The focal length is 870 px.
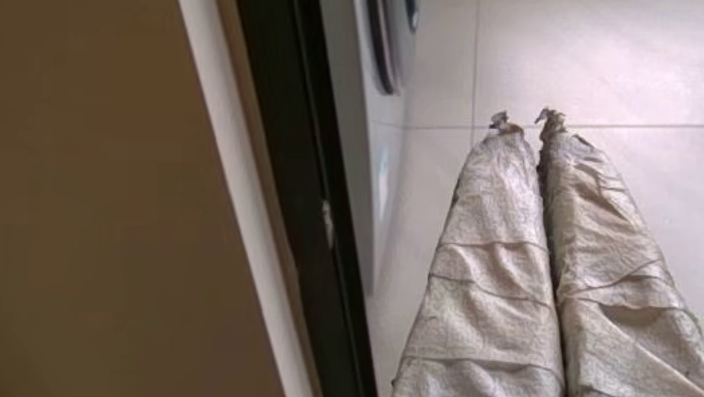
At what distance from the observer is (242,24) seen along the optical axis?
2.374 ft

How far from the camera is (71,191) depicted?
0.772m

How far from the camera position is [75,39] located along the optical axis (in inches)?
25.52

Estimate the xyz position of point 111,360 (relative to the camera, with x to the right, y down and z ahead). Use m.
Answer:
(-0.249, 0.171, 0.958)

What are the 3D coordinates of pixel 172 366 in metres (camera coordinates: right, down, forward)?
(-0.183, 0.175, 0.936)

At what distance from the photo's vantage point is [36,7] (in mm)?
638

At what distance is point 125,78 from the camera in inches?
26.10

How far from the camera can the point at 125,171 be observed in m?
0.736

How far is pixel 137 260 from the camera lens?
820mm

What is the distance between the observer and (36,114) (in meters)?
0.715

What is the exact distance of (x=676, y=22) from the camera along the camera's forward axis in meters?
2.055
